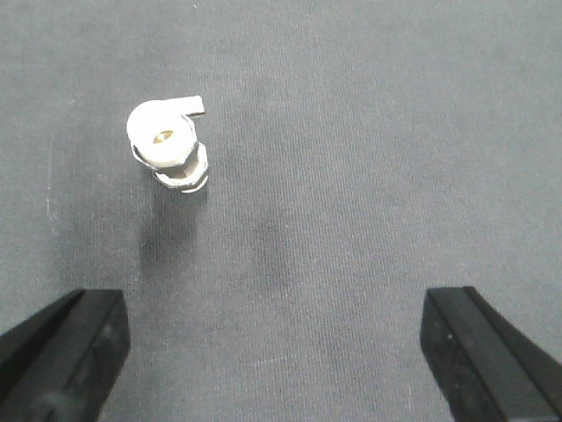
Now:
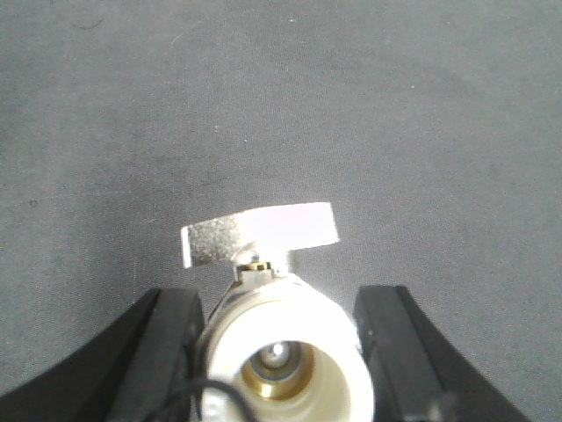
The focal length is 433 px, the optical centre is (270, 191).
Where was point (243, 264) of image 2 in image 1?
moved
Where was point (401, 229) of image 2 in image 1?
[384, 120]
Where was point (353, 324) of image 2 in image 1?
on the gripper
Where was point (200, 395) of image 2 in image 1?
moved
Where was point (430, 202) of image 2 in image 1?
[422, 88]
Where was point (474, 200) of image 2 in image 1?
[475, 85]
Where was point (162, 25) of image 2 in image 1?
out of view
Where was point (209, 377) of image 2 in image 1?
moved
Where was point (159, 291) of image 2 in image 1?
on the gripper
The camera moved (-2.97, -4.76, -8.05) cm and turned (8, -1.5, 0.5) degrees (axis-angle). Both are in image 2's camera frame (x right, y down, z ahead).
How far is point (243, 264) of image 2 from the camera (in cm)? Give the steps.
Same point in image 1: it moved, so can't triangulate
Estimated depth ≈ 12.4 cm
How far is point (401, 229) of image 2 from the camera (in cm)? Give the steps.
Same point in image 1: (384, 120)
Lens distortion: small
Corrected for the turn = (384, 120) rotated by (-8, 1.5, -0.5) degrees = (394, 180)
Parallax in y = 180 - 229 = -49 px
Pixels from centre = 180 - 191 = -11 px
Depth = (focal length · move down - pixels from centre · move ahead) / parallax = (433 · (-4.76) - (-11) · (-8.05)) / (-49) = (-2061.08 - 88.55) / (-49) = -2149.63 / (-49) = 43.9 cm
